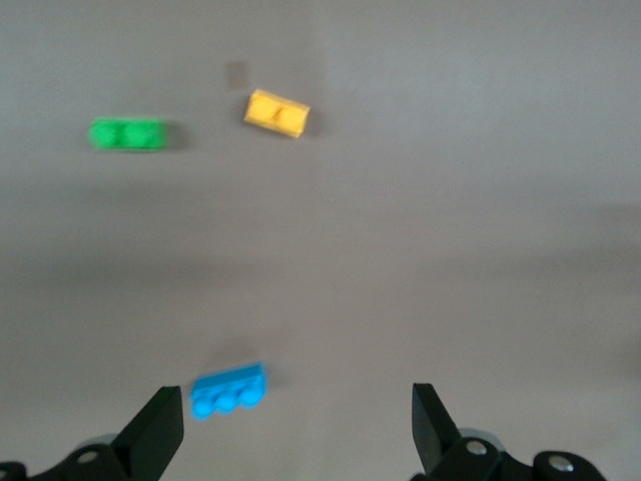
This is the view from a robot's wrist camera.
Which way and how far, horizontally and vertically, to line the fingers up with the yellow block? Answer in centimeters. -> left 3.3 centimetres; up 17.9 centimetres
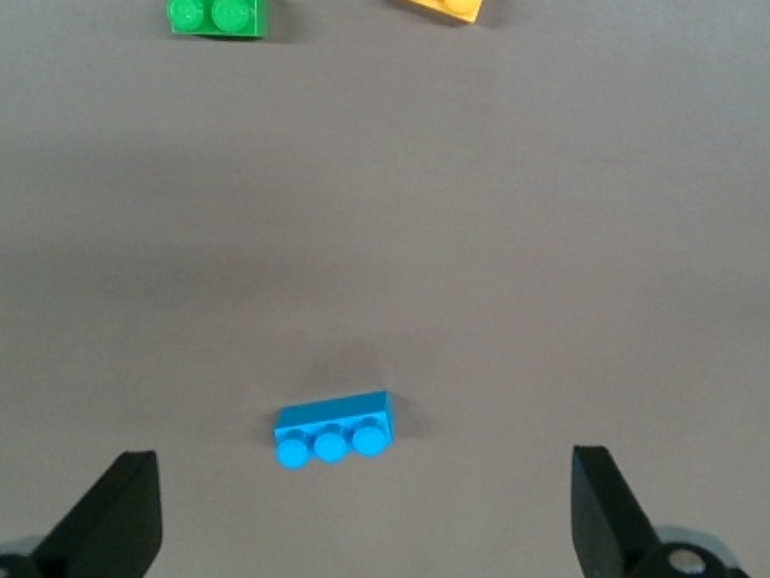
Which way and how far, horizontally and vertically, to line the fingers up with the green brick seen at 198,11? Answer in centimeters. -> left 14.1 centimetres; up 16.4 centimetres
